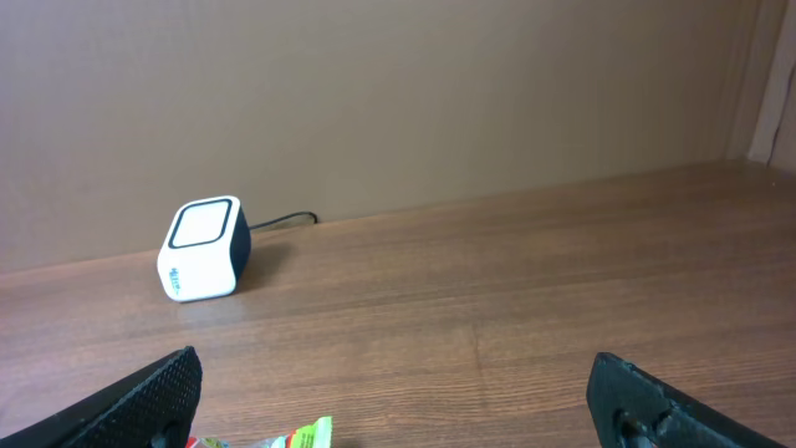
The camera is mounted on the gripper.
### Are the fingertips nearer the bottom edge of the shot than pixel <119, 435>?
No.

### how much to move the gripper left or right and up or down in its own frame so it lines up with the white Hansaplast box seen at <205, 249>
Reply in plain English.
To center the white Hansaplast box seen at <205, 249> on the tool axis, the gripper moves 22.3 cm left and 15.3 cm down.

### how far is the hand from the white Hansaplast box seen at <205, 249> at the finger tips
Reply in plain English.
The separation between the fingertips and the white Hansaplast box seen at <205, 249> measures 43.5 cm.

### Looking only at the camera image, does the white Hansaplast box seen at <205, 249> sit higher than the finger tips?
Yes.

